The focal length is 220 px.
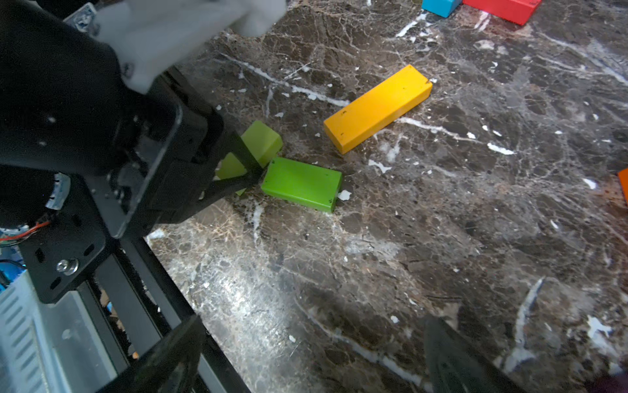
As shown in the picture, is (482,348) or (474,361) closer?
(474,361)

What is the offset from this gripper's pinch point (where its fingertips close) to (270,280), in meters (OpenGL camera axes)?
(-0.032, -0.006, -0.075)

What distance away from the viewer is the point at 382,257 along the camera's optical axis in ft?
0.531

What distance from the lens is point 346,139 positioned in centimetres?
17.9

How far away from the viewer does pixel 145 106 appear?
9.6 centimetres

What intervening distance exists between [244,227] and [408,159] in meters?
0.146

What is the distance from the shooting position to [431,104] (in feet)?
0.635

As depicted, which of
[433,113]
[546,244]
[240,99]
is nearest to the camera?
[546,244]

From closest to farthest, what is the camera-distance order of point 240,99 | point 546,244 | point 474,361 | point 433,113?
point 474,361
point 546,244
point 433,113
point 240,99

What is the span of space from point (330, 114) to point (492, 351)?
20.1 cm

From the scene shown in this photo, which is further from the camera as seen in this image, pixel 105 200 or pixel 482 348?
pixel 482 348

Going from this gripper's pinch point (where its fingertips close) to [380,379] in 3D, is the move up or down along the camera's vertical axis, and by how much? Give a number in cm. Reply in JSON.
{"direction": "down", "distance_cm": 5.5}

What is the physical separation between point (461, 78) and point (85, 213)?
36.2 cm

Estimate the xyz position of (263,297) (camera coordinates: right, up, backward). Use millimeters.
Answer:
(-36, -68, -167)

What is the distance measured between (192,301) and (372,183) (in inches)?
6.66

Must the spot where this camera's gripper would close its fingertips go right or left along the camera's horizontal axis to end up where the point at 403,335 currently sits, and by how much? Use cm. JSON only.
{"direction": "right", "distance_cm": 6.0}

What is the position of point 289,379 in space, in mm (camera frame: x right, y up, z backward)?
(-14, -111, -148)

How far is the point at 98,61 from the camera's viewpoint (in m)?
0.087

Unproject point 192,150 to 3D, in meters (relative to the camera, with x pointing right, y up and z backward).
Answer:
(-0.054, 0.022, -0.099)

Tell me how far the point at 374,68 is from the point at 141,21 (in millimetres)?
189

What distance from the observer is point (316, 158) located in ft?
0.642

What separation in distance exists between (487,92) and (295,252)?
0.678 ft

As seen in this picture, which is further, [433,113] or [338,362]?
[433,113]

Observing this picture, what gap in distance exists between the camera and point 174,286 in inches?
7.25

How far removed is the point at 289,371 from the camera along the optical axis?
149mm

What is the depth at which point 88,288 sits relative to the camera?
0.630ft

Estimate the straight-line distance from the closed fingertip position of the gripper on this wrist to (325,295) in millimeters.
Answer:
67
